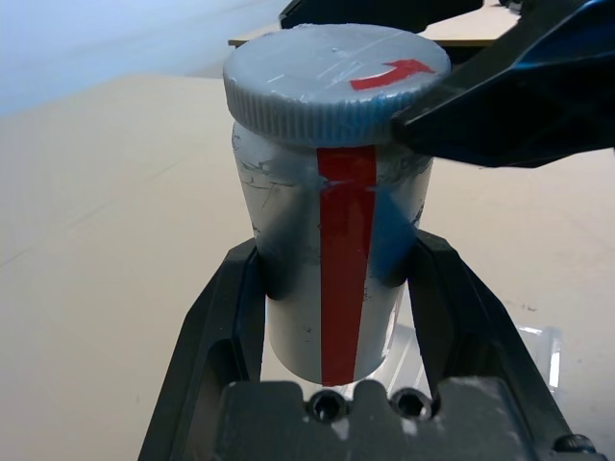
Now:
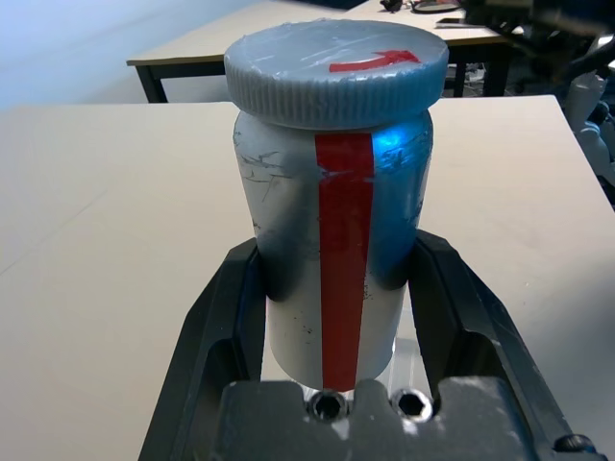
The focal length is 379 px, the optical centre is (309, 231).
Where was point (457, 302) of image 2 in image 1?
on the gripper
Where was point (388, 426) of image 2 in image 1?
on the gripper
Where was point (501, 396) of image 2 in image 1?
on the gripper
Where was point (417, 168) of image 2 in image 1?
on the gripper
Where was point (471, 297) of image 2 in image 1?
on the gripper
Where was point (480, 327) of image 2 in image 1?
on the gripper
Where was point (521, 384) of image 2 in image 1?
on the gripper
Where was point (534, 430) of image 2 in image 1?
on the gripper
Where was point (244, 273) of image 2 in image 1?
on the gripper
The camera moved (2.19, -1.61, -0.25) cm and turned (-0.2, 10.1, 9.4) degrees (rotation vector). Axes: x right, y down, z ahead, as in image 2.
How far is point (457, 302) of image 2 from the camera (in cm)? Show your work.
Match in image 1: it moves with the camera, so can't triangulate
Depth ≈ 8.3 cm
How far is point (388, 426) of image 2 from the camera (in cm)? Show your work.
Match in image 1: it moves with the camera, so can't triangulate
Depth ≈ 5.6 cm
